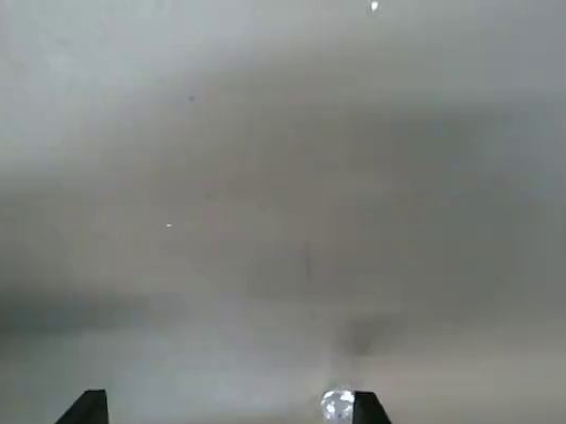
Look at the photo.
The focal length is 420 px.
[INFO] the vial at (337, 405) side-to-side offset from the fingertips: right 7.5 centimeters
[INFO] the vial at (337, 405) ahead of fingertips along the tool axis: 18.7 centimeters
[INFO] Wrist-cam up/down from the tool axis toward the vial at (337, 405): down
